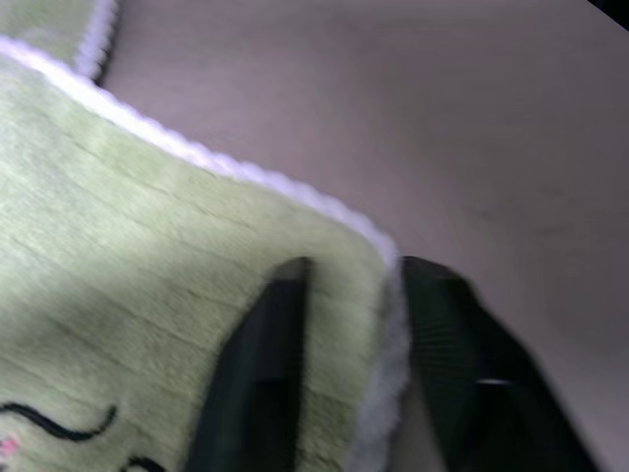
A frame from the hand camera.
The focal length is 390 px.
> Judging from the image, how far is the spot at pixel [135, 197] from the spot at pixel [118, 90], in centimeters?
Close to 5.3 cm.
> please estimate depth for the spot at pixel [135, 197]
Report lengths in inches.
Looks like 4.5 in.
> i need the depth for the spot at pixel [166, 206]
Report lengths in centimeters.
It's roughly 11.3 cm from the lens.
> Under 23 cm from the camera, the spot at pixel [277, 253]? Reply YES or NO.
YES
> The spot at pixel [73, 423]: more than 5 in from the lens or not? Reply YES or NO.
NO
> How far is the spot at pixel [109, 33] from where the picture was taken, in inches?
5.9 in or so.
